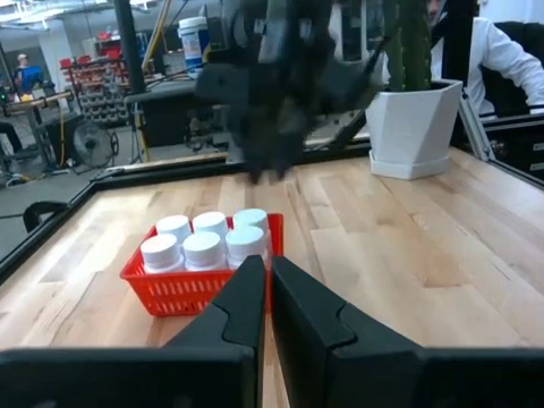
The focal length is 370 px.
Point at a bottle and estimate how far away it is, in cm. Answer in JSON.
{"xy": [203, 251], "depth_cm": 32.2}
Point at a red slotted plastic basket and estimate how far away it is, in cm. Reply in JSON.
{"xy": [176, 294], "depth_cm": 33.4}
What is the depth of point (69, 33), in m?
3.542
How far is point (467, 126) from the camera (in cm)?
61.5
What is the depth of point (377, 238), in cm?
42.6
